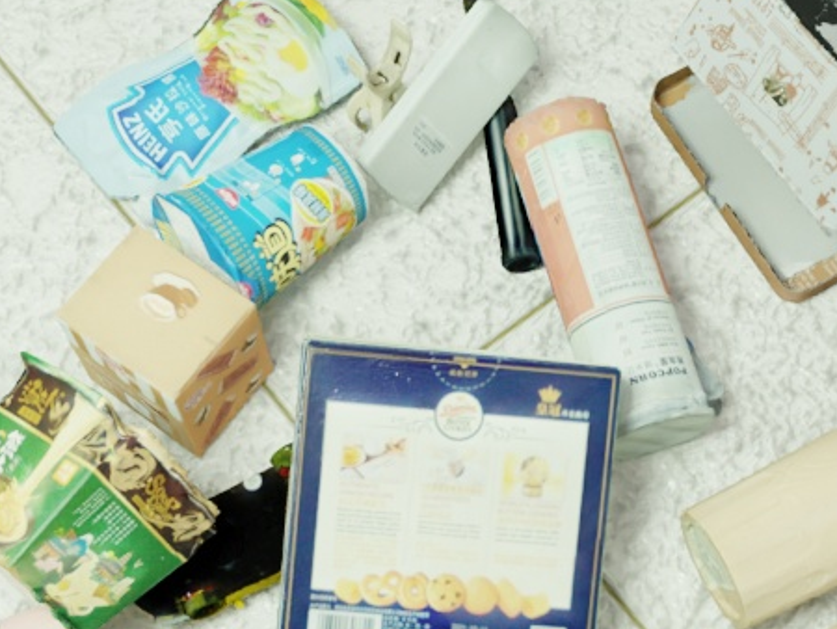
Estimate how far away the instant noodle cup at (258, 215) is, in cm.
106.3
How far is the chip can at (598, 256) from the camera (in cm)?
104.0
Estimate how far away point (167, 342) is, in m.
0.992
